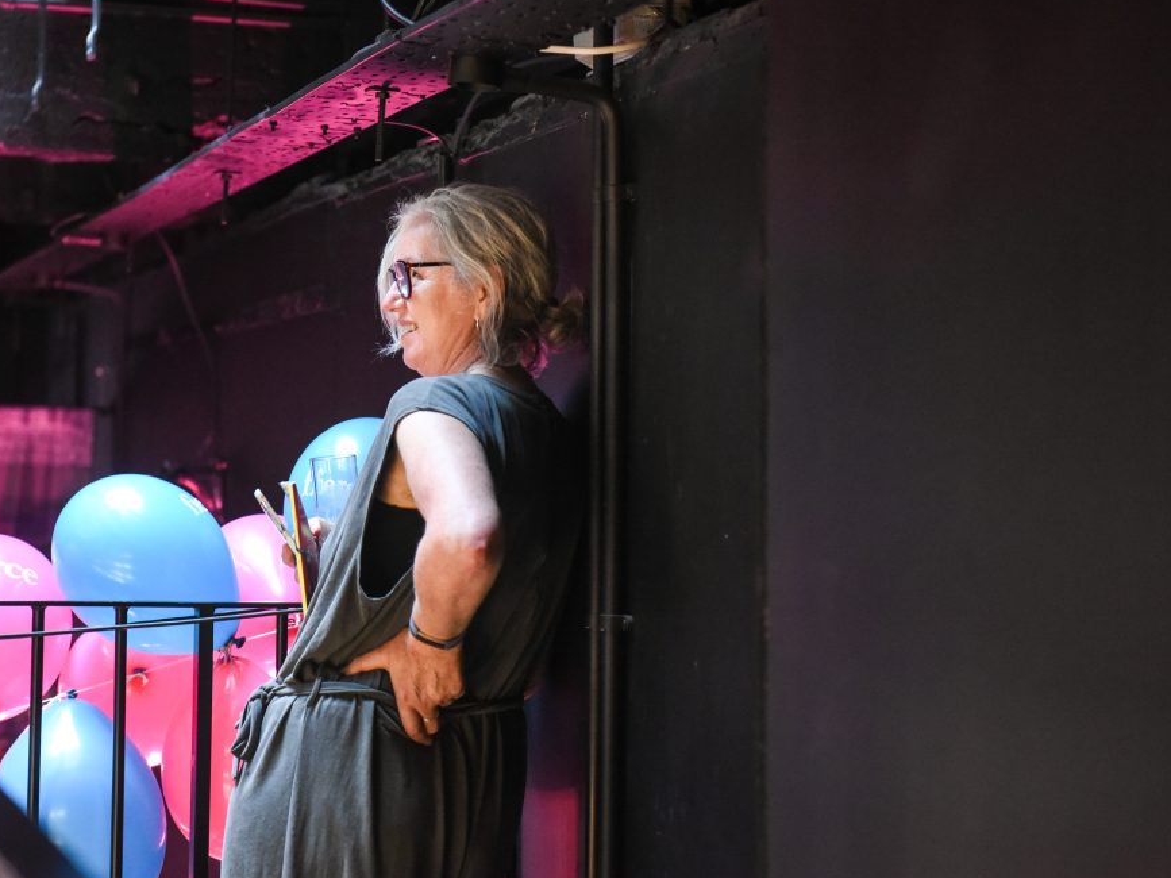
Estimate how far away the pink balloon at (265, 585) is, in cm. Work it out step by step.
Opposite edges: (252, 515), (272, 675)
True size: about 37.2 cm
Apparent size = sqrt((272 - 252)^2 + (675 - 515)^2) = 161 px
Focal length: about 1640 px
Distance from the camera = focal length * true size / apparent size = 1640 * 37.2 / 161 = 378.9 cm
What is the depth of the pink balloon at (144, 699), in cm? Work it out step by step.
Opposite edges: (72, 647), (189, 701)
True size: about 28.3 cm
Apparent size = sqrt((189 - 72)^2 + (701 - 647)^2) = 129 px
Distance from the camera = focal length * true size / apparent size = 1640 * 28.3 / 129 = 359.8 cm
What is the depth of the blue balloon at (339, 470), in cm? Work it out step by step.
Opposite edges: (356, 417), (309, 520)
True size: about 21.5 cm
Apparent size = sqrt((356 - 309)^2 + (520 - 417)^2) = 113 px
Distance from the camera = focal length * true size / apparent size = 1640 * 21.5 / 113 = 312.0 cm
